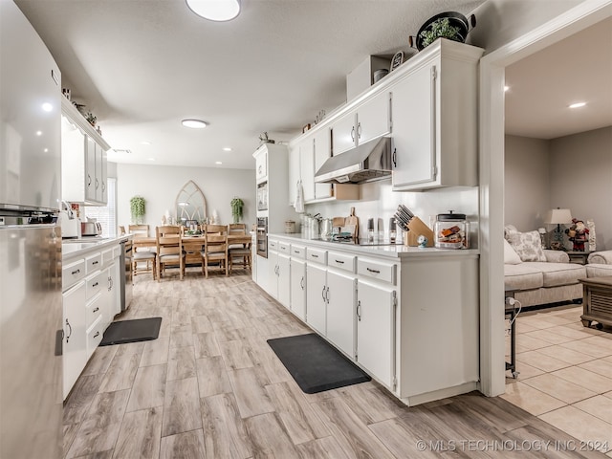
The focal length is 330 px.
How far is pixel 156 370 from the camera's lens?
8.04 feet

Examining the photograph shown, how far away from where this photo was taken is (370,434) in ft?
5.61

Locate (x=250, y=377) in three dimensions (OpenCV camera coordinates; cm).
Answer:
(-40, 104, 234)

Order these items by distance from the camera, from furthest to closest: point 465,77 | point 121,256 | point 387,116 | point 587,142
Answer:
1. point 587,142
2. point 121,256
3. point 387,116
4. point 465,77

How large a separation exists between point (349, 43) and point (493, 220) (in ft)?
5.76

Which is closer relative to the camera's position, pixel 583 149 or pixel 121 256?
pixel 121 256

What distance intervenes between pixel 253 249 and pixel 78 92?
3.20 meters

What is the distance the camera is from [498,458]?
1.53 meters

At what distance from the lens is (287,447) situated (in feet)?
5.31

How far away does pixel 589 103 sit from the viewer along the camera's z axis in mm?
4168

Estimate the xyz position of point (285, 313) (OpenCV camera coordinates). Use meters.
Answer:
(-0.25, 1.00, 3.96)

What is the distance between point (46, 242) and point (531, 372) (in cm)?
298

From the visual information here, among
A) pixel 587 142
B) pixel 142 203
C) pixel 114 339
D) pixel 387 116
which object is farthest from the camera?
pixel 142 203

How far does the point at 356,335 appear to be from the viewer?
2.40 metres

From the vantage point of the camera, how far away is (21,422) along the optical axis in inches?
34.9

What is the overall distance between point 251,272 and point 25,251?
20.2 feet

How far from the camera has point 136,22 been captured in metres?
2.34

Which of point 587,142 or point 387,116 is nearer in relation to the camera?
point 387,116

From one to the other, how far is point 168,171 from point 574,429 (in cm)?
833

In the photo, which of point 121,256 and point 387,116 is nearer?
point 387,116

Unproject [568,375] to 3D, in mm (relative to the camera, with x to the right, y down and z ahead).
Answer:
(1871, 1039, 2361)

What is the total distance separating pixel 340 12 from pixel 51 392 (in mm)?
2576

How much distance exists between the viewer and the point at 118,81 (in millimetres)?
3273
